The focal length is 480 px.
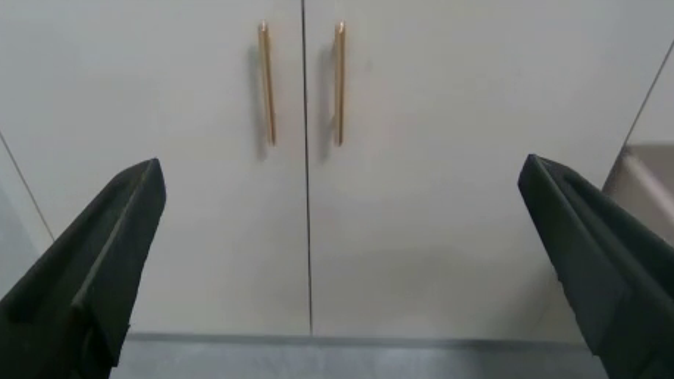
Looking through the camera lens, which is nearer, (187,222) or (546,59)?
(546,59)

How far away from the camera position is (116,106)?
1.681 ft

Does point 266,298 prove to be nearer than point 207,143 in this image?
No

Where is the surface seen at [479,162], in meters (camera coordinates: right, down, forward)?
(0.164, -0.031, 0.570)

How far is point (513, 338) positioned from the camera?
2.649 ft

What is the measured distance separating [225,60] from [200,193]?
0.19 meters

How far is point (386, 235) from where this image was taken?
652 mm

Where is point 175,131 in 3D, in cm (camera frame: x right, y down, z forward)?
(-18.2, -6.5, 53.4)

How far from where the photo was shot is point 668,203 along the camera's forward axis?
0.52 m

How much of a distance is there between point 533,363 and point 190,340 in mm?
648

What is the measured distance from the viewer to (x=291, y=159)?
56.5 centimetres

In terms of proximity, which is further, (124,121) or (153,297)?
(153,297)

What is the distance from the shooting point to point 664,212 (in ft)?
1.69

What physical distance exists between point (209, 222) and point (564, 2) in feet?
1.54

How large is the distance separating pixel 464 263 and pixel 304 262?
0.23 metres

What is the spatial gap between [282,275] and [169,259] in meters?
0.16

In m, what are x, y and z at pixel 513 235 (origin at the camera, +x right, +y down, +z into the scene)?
(0.233, 0.062, 0.653)

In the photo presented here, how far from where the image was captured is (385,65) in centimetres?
48.9

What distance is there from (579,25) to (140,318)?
28.59 inches

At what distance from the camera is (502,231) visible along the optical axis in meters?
0.65

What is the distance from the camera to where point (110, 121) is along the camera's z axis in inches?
20.60

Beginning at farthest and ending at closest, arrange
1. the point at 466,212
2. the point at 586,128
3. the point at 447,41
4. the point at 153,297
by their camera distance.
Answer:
the point at 153,297
the point at 466,212
the point at 586,128
the point at 447,41

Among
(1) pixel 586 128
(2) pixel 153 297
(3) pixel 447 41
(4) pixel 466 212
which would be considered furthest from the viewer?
(2) pixel 153 297
